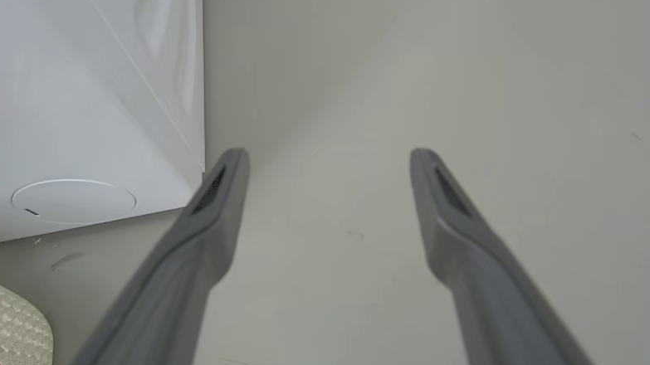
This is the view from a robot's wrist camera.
The depth of the basket near (17, 340) is 37.2 centimetres.
Checking point (631, 53) against point (545, 317), the one with less depth is point (545, 317).
From the viewpoint of this photo, point (127, 329) is 6.5 centimetres away.
From the viewpoint of this photo, point (380, 270) is 45.9 centimetres away.
Point (197, 51) sits 59.2 centimetres from the camera.
The depth of point (10, 112) is 28.8 centimetres.
Measured in 3D, the distance from point (631, 53) to the basket near (17, 340) is 81.0 centimetres.
The depth of point (432, 119) is 54.2 centimetres.
